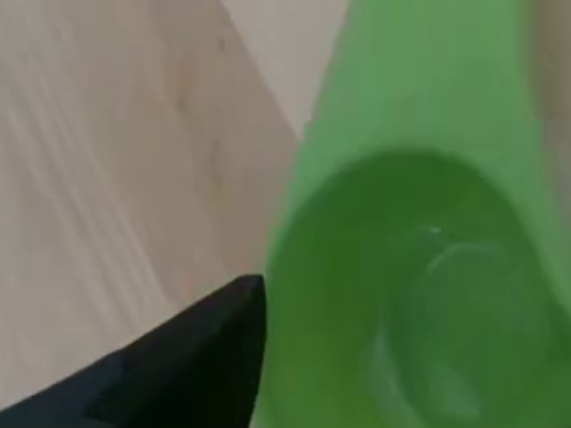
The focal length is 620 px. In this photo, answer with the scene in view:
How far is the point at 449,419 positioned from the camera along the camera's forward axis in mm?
105

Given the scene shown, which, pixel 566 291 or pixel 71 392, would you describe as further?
pixel 566 291

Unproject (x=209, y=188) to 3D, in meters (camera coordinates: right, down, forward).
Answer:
(-0.016, -0.006, 0.139)

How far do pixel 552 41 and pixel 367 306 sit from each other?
59mm

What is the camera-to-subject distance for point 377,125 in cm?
11.2

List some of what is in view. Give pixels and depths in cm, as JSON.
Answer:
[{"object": "bowl", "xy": [317, 304], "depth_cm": 11.1}]

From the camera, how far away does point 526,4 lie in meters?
0.109

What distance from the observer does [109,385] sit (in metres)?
0.070

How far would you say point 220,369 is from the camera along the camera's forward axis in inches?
3.32

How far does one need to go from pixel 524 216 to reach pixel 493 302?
1.6 centimetres

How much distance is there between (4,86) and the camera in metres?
0.178

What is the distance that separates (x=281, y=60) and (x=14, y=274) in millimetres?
88

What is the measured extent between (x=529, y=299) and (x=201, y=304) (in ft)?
0.175

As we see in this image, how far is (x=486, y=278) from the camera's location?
0.343 ft

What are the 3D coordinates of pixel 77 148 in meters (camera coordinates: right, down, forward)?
(-0.051, -0.017, 0.161)

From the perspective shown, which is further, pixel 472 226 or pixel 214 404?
pixel 472 226

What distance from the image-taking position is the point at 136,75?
15.5 cm

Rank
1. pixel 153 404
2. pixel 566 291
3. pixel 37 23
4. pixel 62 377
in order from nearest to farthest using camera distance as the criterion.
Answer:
pixel 153 404, pixel 566 291, pixel 62 377, pixel 37 23
